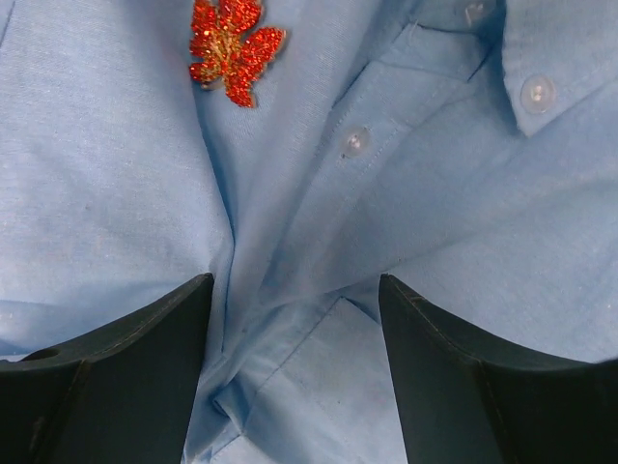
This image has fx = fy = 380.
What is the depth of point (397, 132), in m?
0.134
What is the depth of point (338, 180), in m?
0.137
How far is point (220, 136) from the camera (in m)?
0.139
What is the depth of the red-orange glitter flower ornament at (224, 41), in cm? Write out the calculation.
True size ≈ 3.0 cm
Edges: (192, 26), (269, 62)
Size in the image = sqrt((269 - 192)^2 + (62 - 26)^2) = 85 px
Depth = focal length * true size / size in the image = 380 * 3.0 / 85 = 13.4 cm
